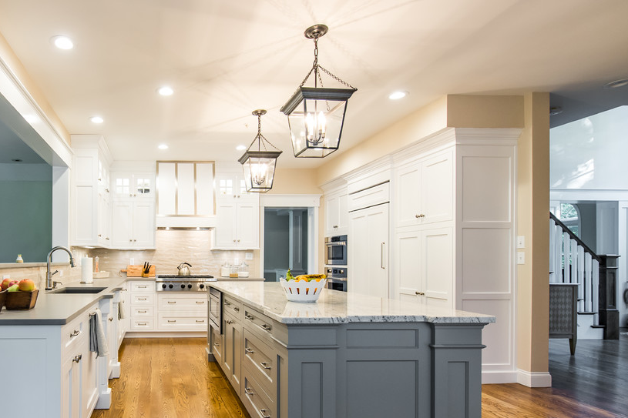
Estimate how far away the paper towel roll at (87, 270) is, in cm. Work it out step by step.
Endpoints: (87, 256), (87, 284)
Real span: about 28.0 cm
Span in pixels = 284 - 256 = 28 px
Focal length: about 490 px
Depth = focal length * real span / span in pixels = 490 * 28.0 / 28 = 490.0 cm
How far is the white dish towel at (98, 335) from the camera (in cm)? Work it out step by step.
Endpoints: (97, 309), (99, 356)
Real span: about 30.1 cm
Span in pixels = sqrt((99 - 97)^2 + (356 - 309)^2) = 47 px
Depth = focal length * real span / span in pixels = 490 * 30.1 / 47 = 313.8 cm
